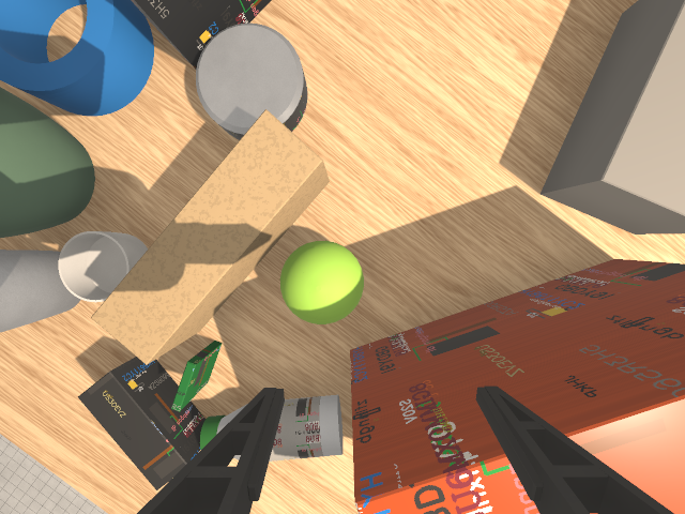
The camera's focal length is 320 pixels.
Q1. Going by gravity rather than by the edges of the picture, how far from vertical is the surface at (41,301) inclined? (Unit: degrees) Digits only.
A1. 2

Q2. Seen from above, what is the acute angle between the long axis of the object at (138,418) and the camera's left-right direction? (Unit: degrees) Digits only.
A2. 52

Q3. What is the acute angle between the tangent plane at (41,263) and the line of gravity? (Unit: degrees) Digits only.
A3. 3

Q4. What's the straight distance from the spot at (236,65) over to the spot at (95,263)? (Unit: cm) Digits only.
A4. 21

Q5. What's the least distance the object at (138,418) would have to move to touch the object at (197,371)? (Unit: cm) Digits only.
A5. 2

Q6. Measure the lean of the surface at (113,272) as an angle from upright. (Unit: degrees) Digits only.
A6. 90

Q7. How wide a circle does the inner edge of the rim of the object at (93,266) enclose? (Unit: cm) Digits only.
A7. 5

